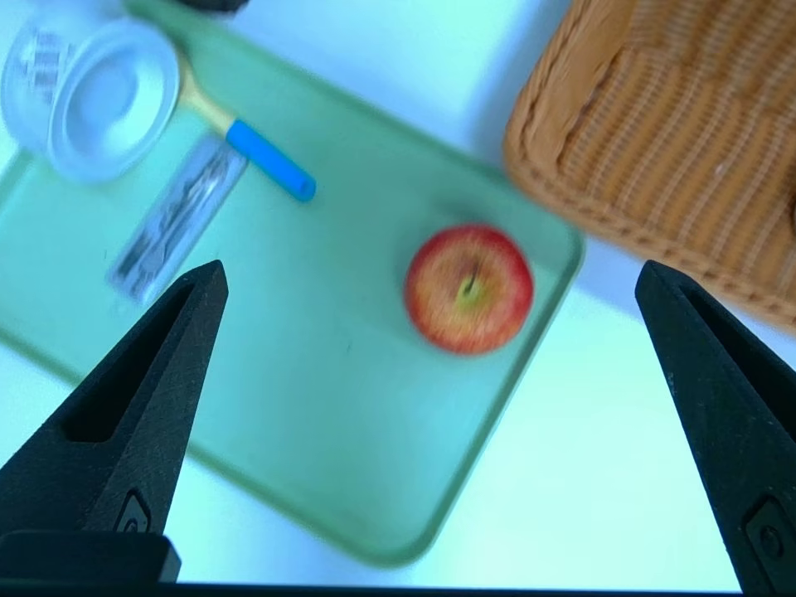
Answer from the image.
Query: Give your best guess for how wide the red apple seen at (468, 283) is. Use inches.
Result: about 3 inches
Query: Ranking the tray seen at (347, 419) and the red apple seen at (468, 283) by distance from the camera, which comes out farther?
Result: the tray
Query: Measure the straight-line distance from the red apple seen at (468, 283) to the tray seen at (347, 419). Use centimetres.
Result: about 13 centimetres
